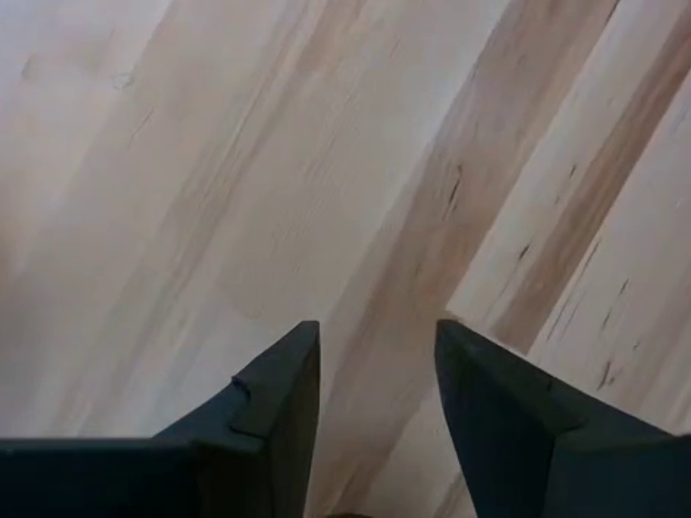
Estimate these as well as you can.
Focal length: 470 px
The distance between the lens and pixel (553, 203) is 22.2 cm.
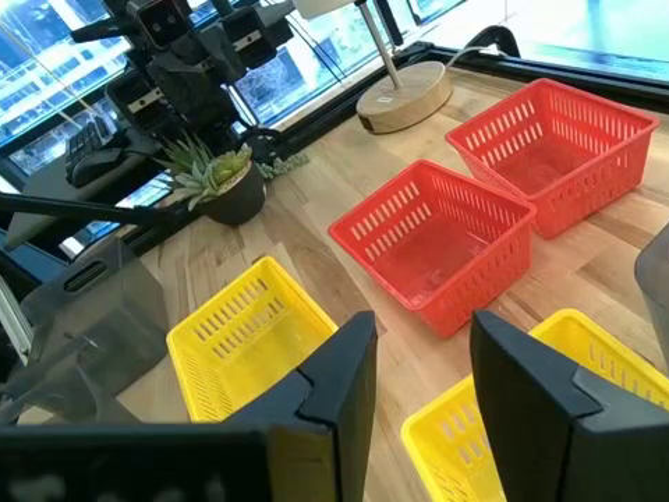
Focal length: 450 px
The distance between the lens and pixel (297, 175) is 67.4 cm.
